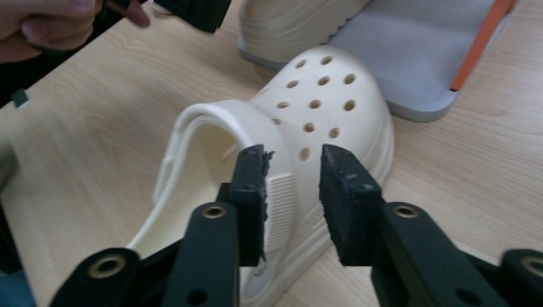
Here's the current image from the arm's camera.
Which is further into the scene, pixel (x=393, y=172) or pixel (x=245, y=47)?
[A] pixel (x=245, y=47)
[B] pixel (x=393, y=172)
-> A
Report the point-to-point distance between pixel (x=483, y=252) and pixel (x=401, y=115).
[A] 8in
[B] 4in
-> B
which is nearer, pixel (x=483, y=252) or pixel (x=396, y=170)
[A] pixel (x=396, y=170)
[B] pixel (x=483, y=252)
-> B
When you look at this photo, can you tell me which of the two, pixel (x=27, y=224) or pixel (x=401, y=115), is positioned farther away from the camera that took it?
[A] pixel (x=401, y=115)
[B] pixel (x=27, y=224)
-> B
please estimate depth for pixel (x=51, y=279)
[A] 1in
[B] 4in
[C] 9in
[D] 2in
-> C
Give me the direct distance from pixel (x=393, y=172) to pixel (x=245, y=47).
[A] 26in
[B] 9in
[C] 15in
[D] 5in
-> B
If you measured straight from pixel (x=396, y=170) to pixel (x=51, y=279) with a ruler, what would you get?
[A] 12in
[B] 7in
-> A
